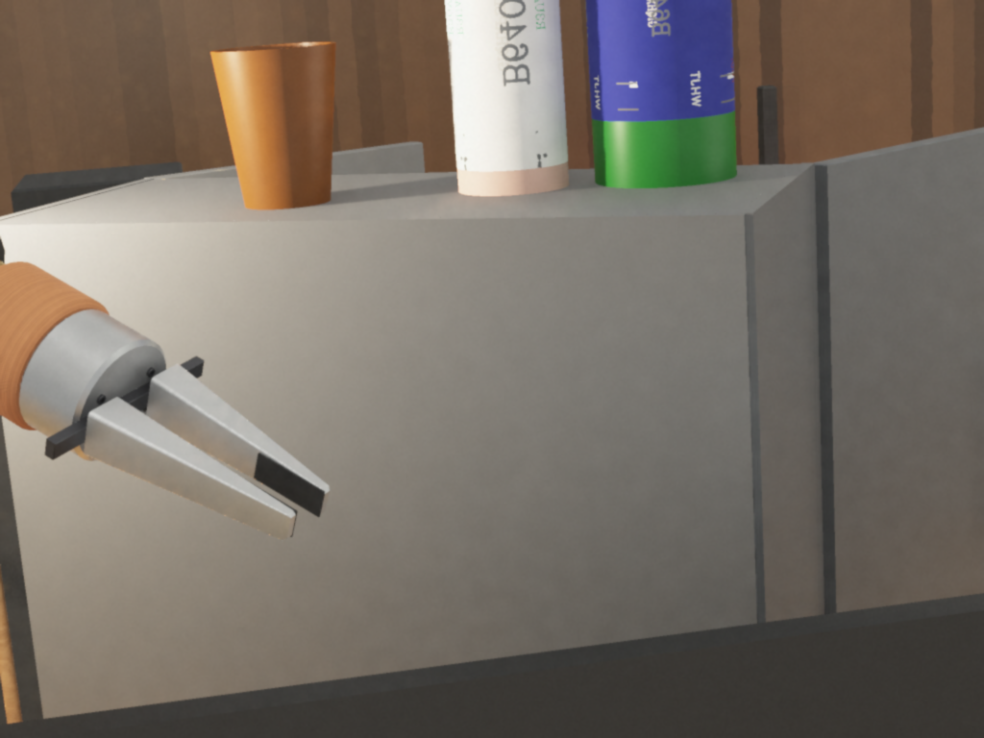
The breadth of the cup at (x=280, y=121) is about 64 millimeters.
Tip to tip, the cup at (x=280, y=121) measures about 99 millimeters.
